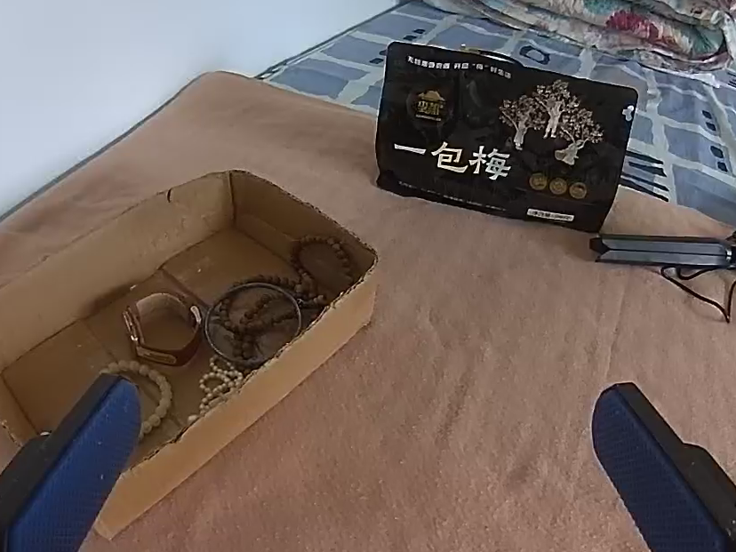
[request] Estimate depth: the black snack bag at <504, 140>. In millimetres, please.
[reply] About 494 mm
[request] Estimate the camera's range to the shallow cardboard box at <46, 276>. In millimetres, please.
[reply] About 343 mm
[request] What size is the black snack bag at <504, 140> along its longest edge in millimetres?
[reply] About 237 mm
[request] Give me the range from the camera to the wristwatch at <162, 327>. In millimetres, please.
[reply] About 376 mm
